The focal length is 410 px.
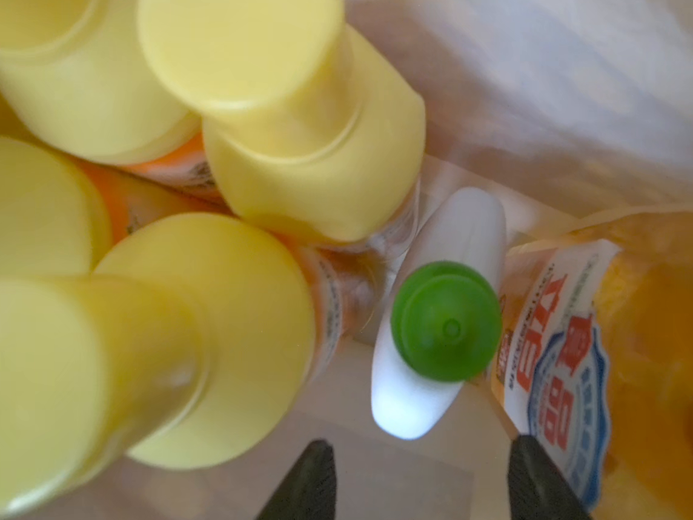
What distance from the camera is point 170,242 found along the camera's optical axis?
9.2 centimetres

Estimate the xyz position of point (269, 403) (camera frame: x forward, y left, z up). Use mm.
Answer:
(97, 16, -29)

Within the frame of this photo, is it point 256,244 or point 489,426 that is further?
point 489,426

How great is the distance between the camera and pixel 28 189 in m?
0.103

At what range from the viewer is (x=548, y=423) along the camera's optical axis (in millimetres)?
114

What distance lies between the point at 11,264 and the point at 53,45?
43mm

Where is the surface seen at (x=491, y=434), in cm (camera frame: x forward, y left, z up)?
(25.2, -9.3, -10.3)

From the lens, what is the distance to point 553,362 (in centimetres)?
11.7

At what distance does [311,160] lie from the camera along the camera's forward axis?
0.083 meters

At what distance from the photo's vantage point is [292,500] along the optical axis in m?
0.079

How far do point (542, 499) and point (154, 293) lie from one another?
2.94 inches

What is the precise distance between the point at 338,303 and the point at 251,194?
0.153 feet

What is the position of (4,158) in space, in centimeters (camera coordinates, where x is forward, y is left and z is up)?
(10.4, 7.4, 2.2)

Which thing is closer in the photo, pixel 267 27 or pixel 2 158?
pixel 267 27

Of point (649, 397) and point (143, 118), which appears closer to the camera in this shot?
point (649, 397)

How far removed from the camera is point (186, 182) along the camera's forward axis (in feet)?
0.420

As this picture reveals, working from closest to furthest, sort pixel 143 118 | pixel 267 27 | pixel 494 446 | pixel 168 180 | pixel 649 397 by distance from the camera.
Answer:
pixel 267 27
pixel 649 397
pixel 143 118
pixel 168 180
pixel 494 446

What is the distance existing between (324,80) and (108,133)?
0.070 metres

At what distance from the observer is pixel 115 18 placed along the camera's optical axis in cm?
8.9

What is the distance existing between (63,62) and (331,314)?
0.264 ft

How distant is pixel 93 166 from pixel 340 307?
0.074 meters

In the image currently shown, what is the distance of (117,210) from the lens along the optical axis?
0.380 feet

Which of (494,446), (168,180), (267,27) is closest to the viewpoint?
(267,27)
